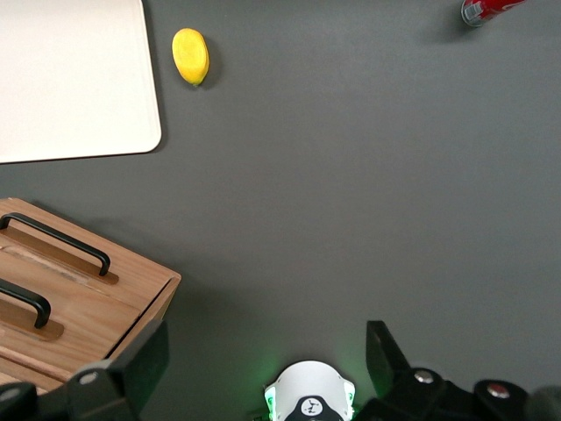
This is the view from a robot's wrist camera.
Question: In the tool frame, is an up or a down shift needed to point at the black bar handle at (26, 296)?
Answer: It's down in the gripper's frame.

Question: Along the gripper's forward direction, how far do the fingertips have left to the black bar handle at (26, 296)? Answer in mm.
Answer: Approx. 211 mm.

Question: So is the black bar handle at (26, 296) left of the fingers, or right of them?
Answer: Left, judging by the image.

